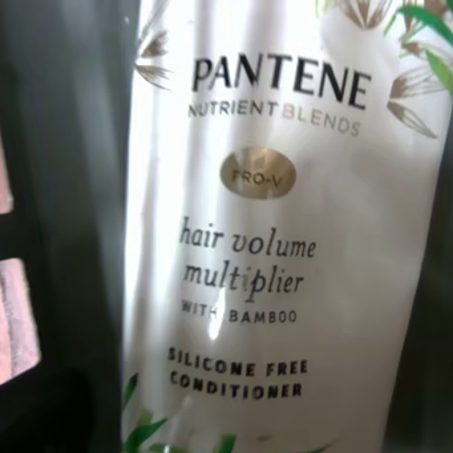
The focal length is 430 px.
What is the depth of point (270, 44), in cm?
7.5
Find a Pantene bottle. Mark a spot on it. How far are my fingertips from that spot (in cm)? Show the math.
Where the fingertips would meet: at (286, 393), depth: about 9.5 cm
Pantene bottle: at (292, 90), depth: about 7.4 cm
Forward = object depth - fingertip depth = 7.4 - 9.5 = -2.1 cm
Right of the fingertips: about 0.1 cm
Down from the fingertips: about -6.0 cm
Distance = sqrt(forward^2 + right^2 + down^2) = sqrt((-2.1)^2 + 0.1^2 + (-6.0)^2) = 6.4 cm
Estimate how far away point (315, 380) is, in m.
0.078
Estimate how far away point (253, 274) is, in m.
0.074
